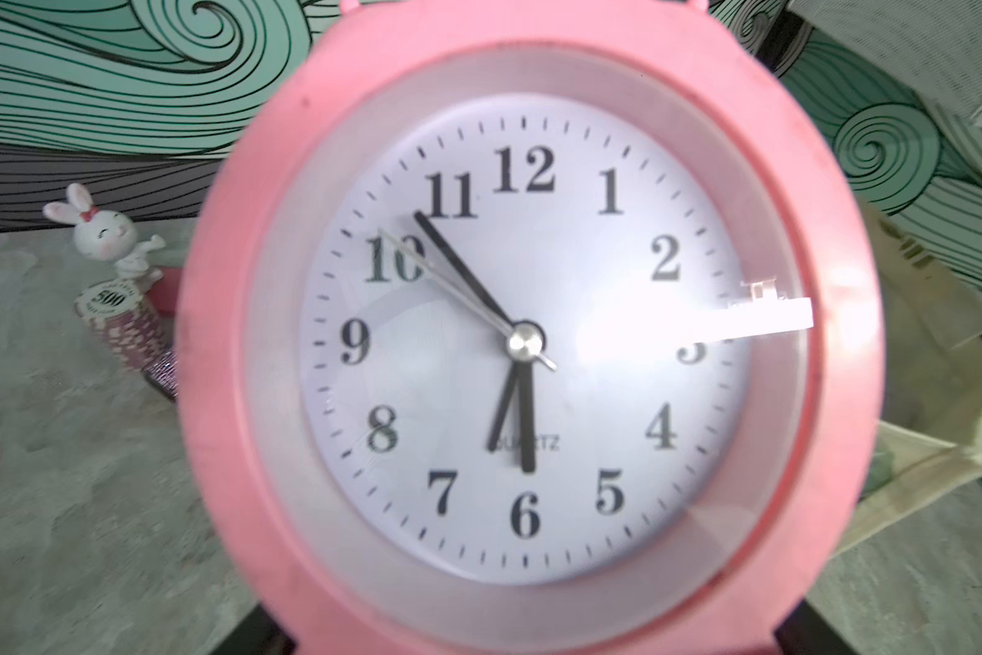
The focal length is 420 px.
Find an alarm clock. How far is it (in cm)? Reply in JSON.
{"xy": [533, 350], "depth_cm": 7.5}
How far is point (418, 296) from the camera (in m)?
0.076
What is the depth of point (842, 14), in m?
0.538
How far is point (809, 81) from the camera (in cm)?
65.0
